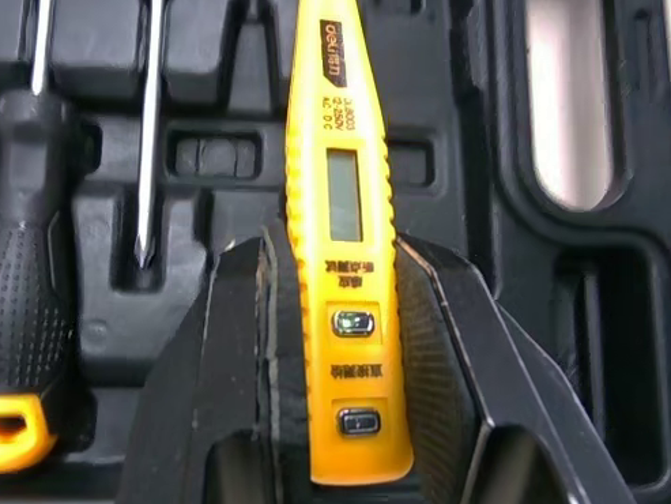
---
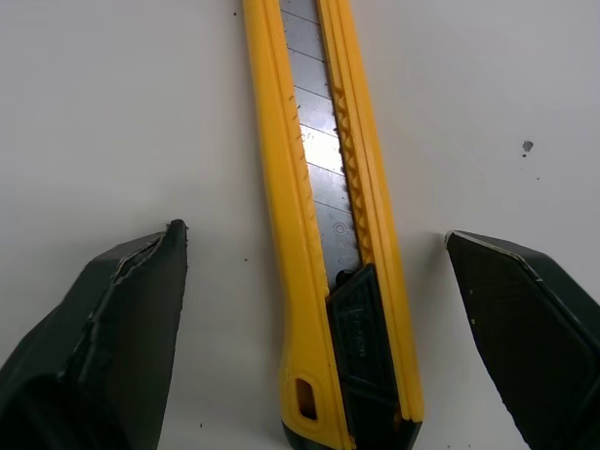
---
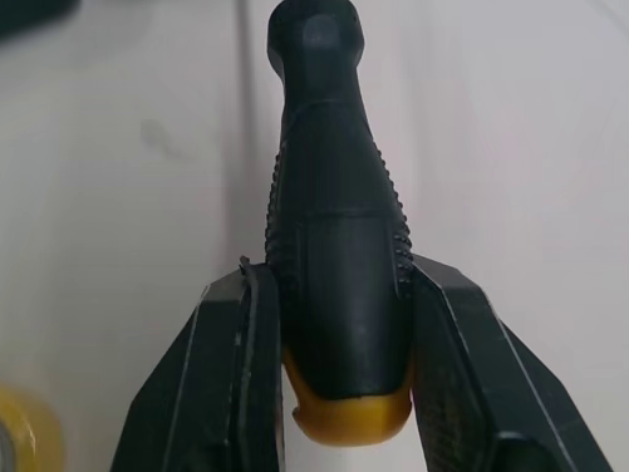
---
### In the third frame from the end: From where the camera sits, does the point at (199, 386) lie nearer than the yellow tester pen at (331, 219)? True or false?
True

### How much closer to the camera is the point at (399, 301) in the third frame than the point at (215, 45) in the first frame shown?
49 mm

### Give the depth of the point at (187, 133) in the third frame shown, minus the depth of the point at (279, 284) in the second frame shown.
68 mm

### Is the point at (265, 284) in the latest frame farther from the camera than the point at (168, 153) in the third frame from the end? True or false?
False

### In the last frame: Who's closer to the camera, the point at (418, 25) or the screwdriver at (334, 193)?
The screwdriver at (334, 193)

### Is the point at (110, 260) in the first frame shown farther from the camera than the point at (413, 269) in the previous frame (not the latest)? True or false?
True

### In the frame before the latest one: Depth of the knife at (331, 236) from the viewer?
About 96 mm

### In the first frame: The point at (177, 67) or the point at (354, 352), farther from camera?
The point at (177, 67)

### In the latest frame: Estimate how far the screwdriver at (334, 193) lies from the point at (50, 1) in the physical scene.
About 135 mm

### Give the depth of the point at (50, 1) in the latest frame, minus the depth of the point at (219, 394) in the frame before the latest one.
60 mm

